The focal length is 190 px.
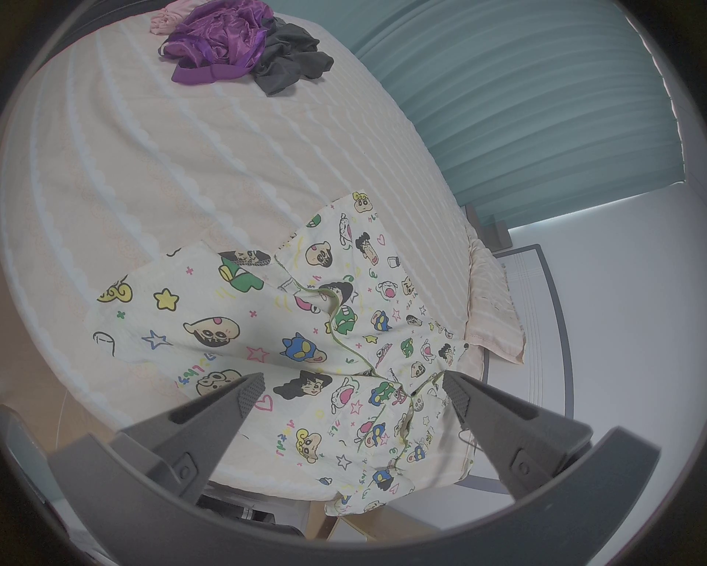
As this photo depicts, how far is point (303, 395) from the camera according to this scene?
20.0cm

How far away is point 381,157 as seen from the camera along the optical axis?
0.479 m

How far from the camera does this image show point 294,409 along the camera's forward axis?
19.0cm

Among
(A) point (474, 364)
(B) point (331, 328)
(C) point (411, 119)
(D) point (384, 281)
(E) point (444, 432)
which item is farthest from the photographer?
(C) point (411, 119)

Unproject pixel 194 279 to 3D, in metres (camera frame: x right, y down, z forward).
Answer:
(-0.157, -0.004, 0.156)

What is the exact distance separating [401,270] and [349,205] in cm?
17.3

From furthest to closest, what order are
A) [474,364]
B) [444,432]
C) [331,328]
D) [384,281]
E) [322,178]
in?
[474,364] > [444,432] > [384,281] > [322,178] > [331,328]

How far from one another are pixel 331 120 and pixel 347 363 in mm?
504

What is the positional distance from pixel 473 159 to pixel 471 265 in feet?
2.846

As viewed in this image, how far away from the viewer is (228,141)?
0.195 metres

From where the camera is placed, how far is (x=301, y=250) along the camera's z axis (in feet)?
0.803

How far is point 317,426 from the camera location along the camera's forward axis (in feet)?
0.672

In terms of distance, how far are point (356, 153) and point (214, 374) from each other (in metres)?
0.483

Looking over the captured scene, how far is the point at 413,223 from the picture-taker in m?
0.517

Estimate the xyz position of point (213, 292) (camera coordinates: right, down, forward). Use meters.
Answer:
(-0.140, 0.010, 0.165)

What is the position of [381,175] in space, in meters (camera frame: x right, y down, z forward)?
(0.074, -0.277, 0.449)

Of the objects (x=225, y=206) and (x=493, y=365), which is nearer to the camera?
(x=225, y=206)

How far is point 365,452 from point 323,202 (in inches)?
16.33

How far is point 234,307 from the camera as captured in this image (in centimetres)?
17.3

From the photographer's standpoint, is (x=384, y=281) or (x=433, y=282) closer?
(x=384, y=281)

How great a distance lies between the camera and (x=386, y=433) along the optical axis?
28.5 cm

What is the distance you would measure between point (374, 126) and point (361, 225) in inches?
17.35

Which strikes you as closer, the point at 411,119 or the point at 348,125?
the point at 348,125
